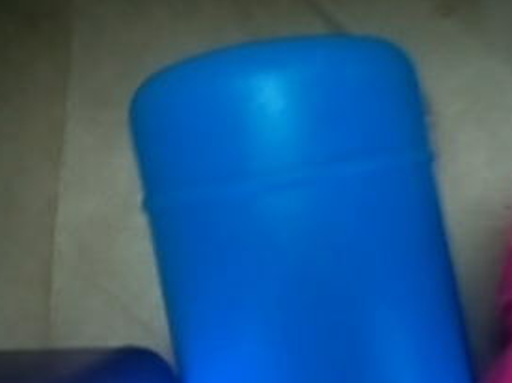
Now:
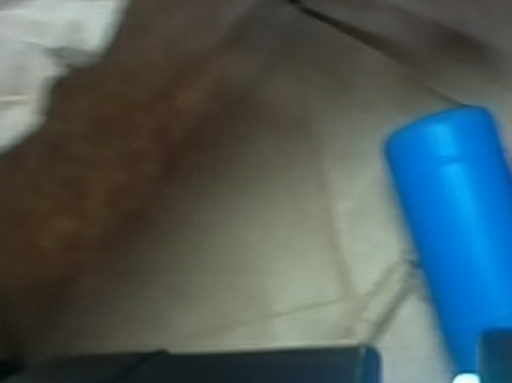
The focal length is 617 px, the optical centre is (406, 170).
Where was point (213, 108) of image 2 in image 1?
out of view
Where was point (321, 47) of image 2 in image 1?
out of view
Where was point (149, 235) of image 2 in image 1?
out of view
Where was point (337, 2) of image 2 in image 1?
out of view
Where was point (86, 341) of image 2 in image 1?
out of view
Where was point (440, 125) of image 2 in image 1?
[261, 100]
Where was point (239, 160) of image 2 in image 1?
out of view
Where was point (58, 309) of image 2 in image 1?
out of view
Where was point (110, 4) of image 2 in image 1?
out of view
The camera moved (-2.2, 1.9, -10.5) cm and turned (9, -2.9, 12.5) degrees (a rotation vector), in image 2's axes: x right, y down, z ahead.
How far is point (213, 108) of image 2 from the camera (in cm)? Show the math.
In image 1: out of view, so can't triangulate
Depth by eye ≈ 21.6 cm
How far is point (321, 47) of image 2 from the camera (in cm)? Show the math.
In image 1: out of view, so can't triangulate
Depth by eye ≈ 21.8 cm
